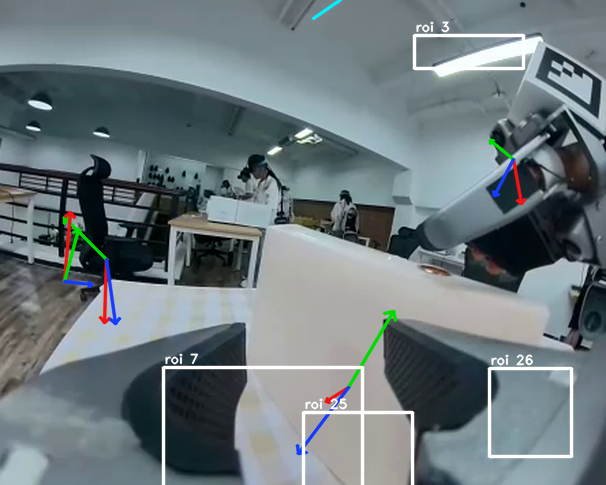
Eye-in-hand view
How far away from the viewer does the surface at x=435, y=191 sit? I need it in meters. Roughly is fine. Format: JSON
{"result_m": 2.9}
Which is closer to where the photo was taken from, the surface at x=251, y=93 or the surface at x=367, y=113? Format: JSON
{"result": "surface at x=251, y=93"}
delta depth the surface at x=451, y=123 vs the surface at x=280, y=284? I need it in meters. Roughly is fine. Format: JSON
{"result_m": 2.3}
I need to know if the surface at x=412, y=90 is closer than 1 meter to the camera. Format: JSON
{"result": false}
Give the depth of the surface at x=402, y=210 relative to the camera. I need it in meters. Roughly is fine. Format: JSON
{"result_m": 3.5}
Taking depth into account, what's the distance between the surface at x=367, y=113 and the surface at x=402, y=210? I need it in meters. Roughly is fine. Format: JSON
{"result_m": 1.8}
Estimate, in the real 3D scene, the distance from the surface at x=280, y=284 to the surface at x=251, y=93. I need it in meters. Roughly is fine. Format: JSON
{"result_m": 2.4}
